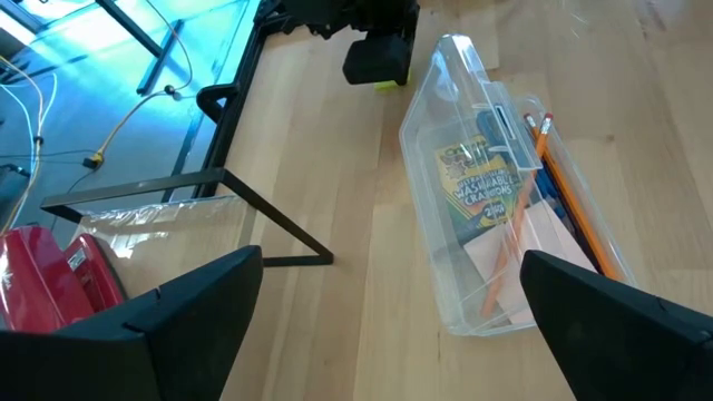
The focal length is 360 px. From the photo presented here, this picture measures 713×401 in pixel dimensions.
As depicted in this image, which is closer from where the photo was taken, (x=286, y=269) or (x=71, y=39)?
(x=286, y=269)

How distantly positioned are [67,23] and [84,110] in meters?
1.133

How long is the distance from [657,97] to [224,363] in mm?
430

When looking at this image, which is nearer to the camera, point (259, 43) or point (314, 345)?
point (314, 345)

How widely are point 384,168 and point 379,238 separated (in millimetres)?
88

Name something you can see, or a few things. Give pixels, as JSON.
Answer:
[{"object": "crayon pack", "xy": [479, 177]}]

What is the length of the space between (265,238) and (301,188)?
75mm

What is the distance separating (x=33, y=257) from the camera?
243 millimetres

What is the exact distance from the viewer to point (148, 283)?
0.269 metres

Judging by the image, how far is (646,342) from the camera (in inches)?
2.56

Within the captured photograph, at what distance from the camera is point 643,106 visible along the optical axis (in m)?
0.342

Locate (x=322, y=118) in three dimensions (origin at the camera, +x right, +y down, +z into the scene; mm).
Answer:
(-51, -117, 497)

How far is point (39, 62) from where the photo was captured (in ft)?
7.983

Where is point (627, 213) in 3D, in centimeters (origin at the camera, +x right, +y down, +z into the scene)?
(22.8, 0.8, 30.4)

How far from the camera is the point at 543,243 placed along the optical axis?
0.962 feet

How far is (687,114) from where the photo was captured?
1.059ft

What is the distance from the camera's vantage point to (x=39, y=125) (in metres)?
2.010

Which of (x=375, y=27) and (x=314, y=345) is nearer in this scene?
(x=314, y=345)
